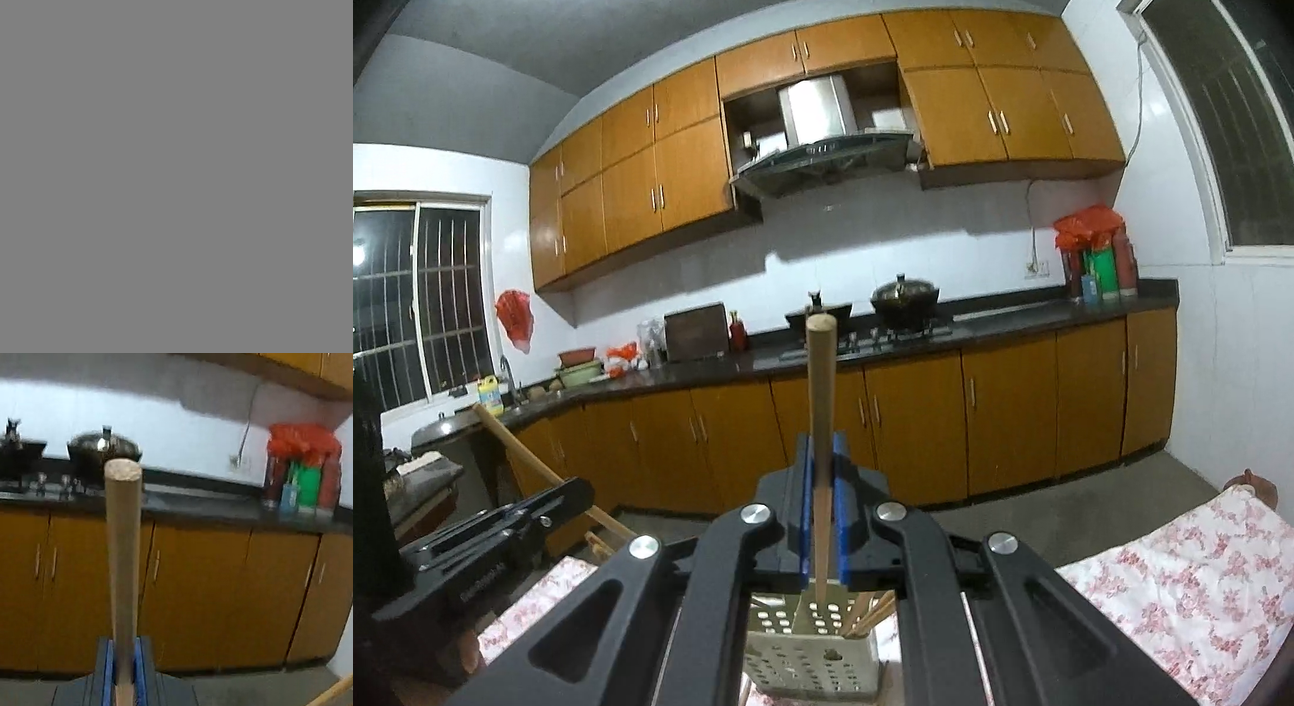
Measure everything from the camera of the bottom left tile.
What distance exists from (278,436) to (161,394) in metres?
0.69

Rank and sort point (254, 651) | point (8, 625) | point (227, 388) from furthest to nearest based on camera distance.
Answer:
point (227, 388) → point (254, 651) → point (8, 625)

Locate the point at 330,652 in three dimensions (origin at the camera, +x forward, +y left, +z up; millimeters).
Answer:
(1983, -877, -666)

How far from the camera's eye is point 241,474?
2157 mm

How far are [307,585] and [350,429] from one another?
965 millimetres

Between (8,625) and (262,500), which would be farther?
(262,500)

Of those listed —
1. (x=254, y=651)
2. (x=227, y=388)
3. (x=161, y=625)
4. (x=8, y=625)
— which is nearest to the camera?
(x=8, y=625)

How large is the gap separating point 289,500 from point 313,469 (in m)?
0.24

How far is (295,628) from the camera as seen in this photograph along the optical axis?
182.2cm

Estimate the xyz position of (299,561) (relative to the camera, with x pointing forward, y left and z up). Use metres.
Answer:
(1.720, -0.563, -0.141)

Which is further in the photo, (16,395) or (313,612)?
(313,612)

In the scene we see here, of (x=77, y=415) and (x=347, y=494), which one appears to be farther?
(x=347, y=494)

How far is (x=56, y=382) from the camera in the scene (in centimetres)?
171.7

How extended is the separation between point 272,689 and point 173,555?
2.780 feet

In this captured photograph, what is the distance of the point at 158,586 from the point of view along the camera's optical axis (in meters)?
1.51

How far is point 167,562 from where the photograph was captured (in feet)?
4.92

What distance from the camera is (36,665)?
142.4 cm

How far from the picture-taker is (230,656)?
1729 millimetres

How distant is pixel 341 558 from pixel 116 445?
1.19 metres

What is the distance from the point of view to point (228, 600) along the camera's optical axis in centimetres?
163.9

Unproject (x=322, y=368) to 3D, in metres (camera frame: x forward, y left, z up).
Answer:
(1.772, -0.761, 0.815)

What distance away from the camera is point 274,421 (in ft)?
7.09

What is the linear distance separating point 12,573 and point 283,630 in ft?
4.12
